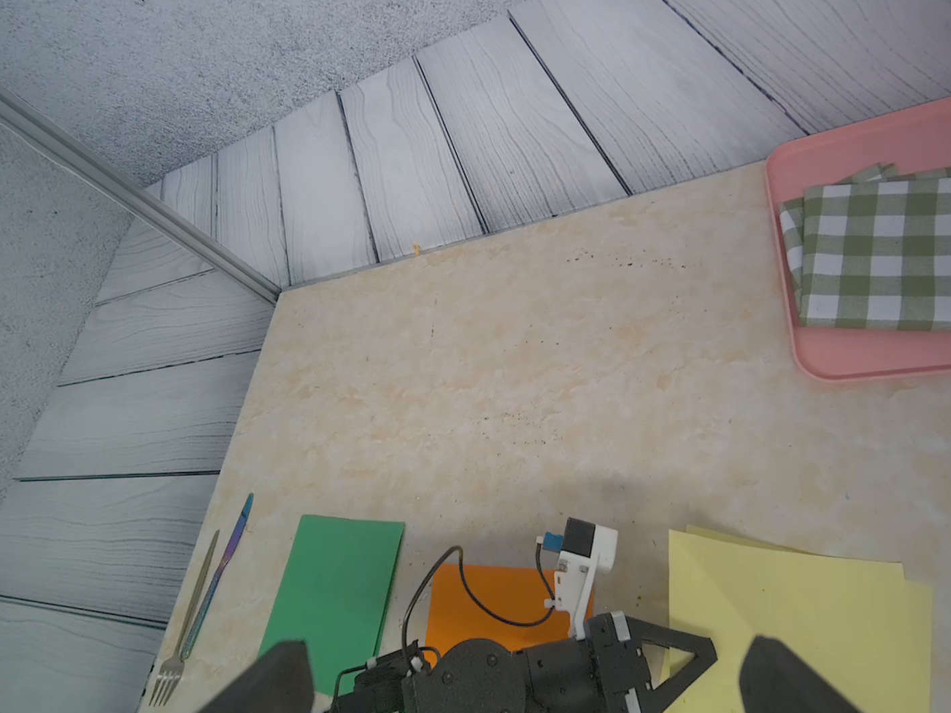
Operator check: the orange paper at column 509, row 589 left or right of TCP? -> Pretty sure it's left.
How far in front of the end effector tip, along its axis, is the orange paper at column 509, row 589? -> Approx. 287 millimeters.
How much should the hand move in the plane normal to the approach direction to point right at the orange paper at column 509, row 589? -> Go 26 millimeters left and 314 millimeters down.
